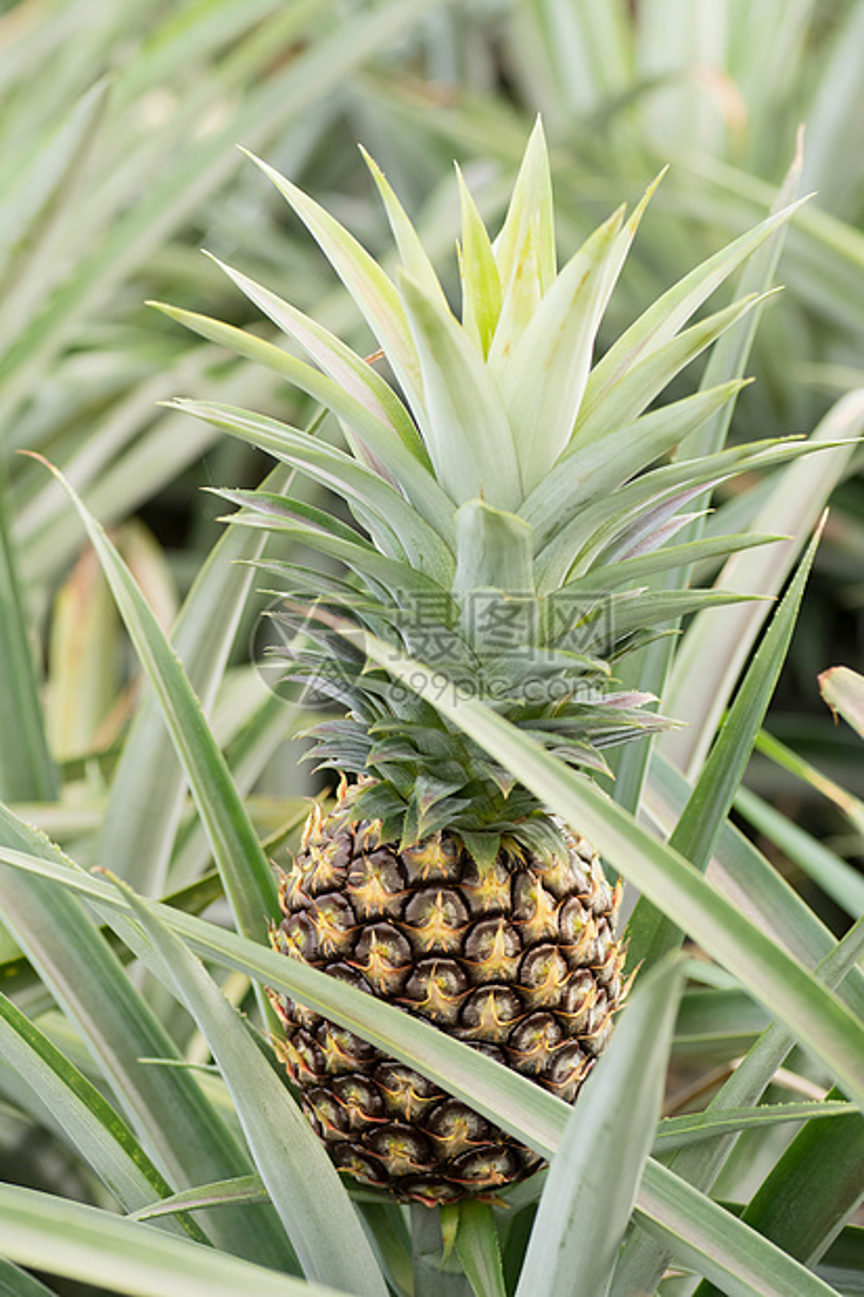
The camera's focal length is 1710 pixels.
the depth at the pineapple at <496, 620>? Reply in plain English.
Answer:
The distance between the lens and the pineapple at <496, 620> is 51.2 cm.
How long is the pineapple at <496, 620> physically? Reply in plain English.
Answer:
At its longest, the pineapple at <496, 620> measures roughly 33.1 cm.
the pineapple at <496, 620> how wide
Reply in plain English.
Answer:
Edge to edge, the pineapple at <496, 620> spans 12.9 cm.
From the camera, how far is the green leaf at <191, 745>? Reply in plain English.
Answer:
The green leaf at <191, 745> lies at roughly 57.7 cm from the camera.
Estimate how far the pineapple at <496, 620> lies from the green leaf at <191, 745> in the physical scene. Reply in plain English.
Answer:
The straight-line distance between the green leaf at <191, 745> and the pineapple at <496, 620> is 12.6 cm.
